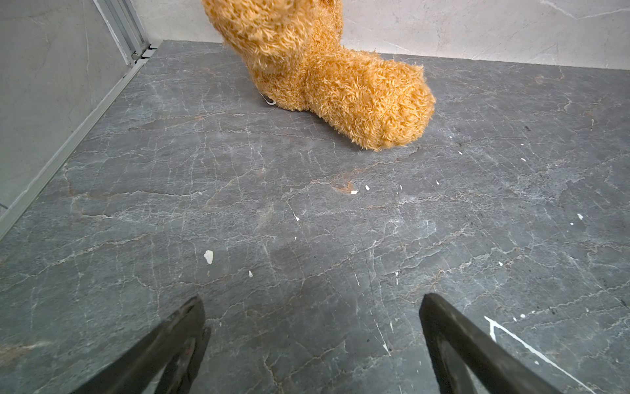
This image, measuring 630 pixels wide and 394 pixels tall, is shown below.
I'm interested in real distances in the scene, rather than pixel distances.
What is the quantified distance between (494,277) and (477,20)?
0.41 meters

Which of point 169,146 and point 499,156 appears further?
point 499,156

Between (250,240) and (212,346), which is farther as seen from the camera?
(250,240)

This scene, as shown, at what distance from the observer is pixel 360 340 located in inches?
5.41

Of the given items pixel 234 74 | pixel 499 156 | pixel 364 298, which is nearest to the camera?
pixel 364 298

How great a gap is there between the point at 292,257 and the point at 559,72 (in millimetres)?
561

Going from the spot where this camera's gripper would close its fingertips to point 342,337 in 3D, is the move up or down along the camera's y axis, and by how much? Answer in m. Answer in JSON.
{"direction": "down", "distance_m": 0.037}

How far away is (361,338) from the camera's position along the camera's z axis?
0.14 m

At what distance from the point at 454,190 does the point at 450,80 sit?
0.695 feet

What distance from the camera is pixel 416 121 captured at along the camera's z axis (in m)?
0.17

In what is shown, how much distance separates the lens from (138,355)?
0.217 ft

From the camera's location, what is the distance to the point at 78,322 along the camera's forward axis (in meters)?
0.13

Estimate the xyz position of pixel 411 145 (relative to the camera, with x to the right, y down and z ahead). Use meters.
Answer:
(0.108, -0.044, 0.243)

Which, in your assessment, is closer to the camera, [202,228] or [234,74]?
[202,228]

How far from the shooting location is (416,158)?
0.23m

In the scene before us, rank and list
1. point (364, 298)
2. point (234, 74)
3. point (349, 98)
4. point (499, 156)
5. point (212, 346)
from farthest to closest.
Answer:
1. point (234, 74)
2. point (499, 156)
3. point (349, 98)
4. point (364, 298)
5. point (212, 346)

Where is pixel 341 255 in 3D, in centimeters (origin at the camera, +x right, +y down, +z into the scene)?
(2.1, 4.8, 16.8)

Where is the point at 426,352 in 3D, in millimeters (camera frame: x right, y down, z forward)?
(70, 96, 137)

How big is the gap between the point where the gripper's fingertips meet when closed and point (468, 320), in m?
0.06

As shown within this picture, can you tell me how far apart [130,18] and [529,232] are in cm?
56.4

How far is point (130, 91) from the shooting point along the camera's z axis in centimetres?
26.2

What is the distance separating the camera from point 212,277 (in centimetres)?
15.1

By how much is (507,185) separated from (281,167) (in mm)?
227

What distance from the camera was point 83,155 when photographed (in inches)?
8.01

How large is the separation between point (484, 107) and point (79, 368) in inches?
17.69

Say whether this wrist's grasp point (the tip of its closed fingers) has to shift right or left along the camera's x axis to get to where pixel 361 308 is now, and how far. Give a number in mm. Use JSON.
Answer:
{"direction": "right", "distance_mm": 32}

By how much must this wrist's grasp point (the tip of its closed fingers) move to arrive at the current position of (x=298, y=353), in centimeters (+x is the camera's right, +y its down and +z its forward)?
(-0.9, 4.2, 3.6)
